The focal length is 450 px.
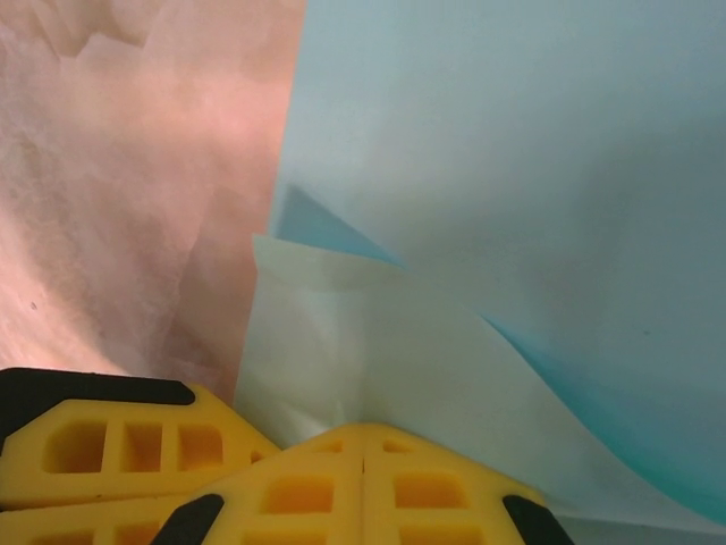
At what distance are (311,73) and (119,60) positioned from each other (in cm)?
5.2

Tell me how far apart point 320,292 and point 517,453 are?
0.04m

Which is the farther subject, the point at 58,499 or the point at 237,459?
the point at 237,459

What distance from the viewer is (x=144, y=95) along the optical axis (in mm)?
95

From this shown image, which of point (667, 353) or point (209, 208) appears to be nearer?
point (667, 353)

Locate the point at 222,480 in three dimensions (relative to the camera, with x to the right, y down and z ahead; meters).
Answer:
(-0.021, 0.031, 0.068)

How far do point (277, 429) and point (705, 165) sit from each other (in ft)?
0.31

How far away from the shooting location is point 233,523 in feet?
0.19

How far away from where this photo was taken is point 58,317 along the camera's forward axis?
16.3 centimetres

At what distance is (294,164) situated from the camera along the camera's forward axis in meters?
0.08

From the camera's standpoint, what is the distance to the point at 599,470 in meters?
0.07

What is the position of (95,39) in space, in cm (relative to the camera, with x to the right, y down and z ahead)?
(-5.9, -5.2, 9.7)

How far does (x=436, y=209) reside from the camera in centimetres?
6.8

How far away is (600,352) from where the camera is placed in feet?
0.20

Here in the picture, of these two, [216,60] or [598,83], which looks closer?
[598,83]

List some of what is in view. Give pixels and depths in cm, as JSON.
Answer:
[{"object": "paper", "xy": [511, 170], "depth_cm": 6.0}]

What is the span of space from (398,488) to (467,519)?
0.01m

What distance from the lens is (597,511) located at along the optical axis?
0.07 m
